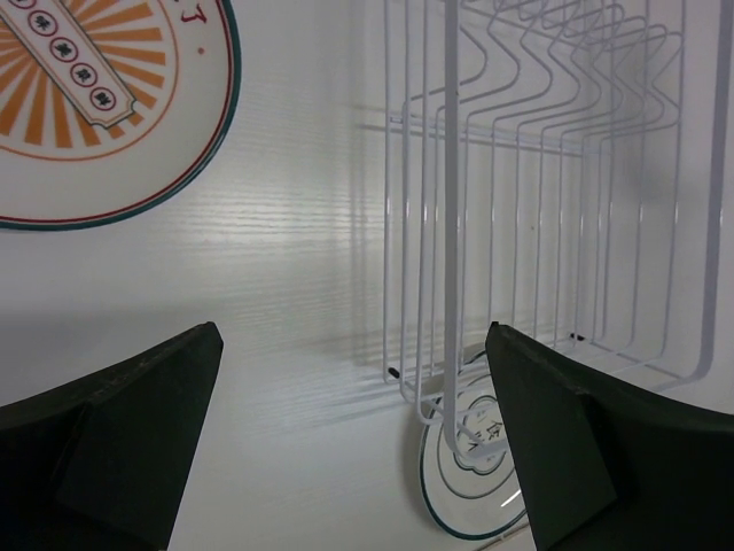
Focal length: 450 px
1. Hey, if I nudge the gripper 0.12 meters forward, are the fingertips going to end up past the rack near (539, 218)?
no
2. To bring the plate near (120, 91) to the rack near (539, 218), is the motion to the right or to the left in the image?
right
3. If the robot picked up the plate near (120, 91) and carried it over to the rack near (539, 218), would it move up or down in the image?
down
4. The rack near (539, 218) is fixed. To meet it, should the plate near (120, 91) go farther from the camera or closer to the camera? Reply with one of those two words.
farther
